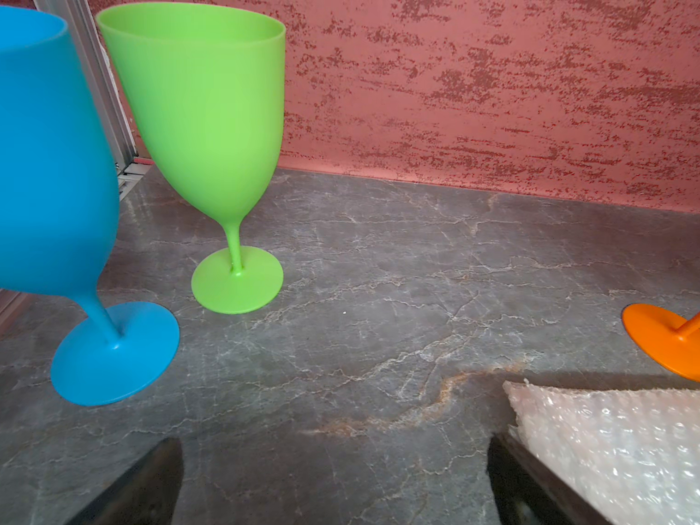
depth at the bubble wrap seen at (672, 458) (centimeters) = 16.4
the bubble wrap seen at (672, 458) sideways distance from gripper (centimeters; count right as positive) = 17.8
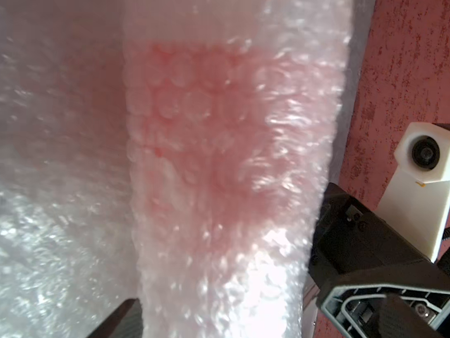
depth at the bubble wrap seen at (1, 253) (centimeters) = 11.4
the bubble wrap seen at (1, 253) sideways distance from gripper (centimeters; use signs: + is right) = -10.7
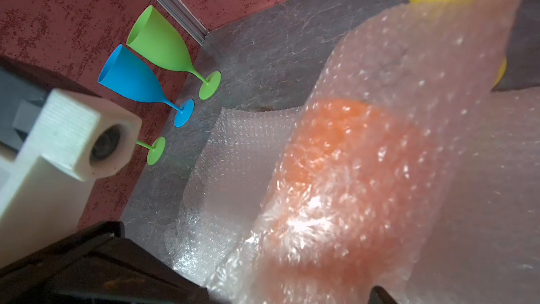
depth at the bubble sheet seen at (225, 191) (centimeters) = 32.7
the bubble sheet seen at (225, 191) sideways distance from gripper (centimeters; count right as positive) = -8.8
